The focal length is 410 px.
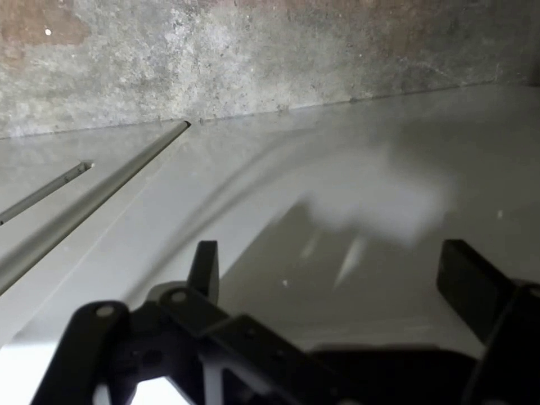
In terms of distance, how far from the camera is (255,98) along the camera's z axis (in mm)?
936

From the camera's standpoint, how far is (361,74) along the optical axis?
0.926m

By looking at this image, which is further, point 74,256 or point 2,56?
point 2,56

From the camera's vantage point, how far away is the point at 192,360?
0.375ft

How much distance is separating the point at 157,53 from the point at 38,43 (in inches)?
10.14

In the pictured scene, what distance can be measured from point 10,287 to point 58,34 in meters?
0.795

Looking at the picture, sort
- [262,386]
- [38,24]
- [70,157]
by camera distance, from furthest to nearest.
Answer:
[38,24] → [70,157] → [262,386]

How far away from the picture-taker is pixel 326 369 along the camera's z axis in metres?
0.078

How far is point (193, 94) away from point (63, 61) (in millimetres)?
290

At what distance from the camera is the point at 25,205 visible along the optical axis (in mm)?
387

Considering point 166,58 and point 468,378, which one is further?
point 166,58

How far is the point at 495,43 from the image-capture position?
35.70 inches

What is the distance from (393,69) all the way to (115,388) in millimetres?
942

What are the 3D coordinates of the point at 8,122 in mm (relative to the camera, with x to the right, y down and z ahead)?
(-603, -185, 927)

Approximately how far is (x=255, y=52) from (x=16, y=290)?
0.769 meters

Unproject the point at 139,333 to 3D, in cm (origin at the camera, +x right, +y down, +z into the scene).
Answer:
(-3.5, 3.5, 10.8)

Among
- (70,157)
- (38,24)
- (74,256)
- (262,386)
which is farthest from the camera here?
(38,24)

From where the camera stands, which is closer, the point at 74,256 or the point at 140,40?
the point at 74,256

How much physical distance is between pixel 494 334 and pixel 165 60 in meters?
0.921

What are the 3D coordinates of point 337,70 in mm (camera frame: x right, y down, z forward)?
(149, -292, 921)

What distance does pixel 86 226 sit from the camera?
34.1 centimetres

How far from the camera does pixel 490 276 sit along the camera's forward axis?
0.132 m

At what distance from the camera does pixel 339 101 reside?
0.943 meters
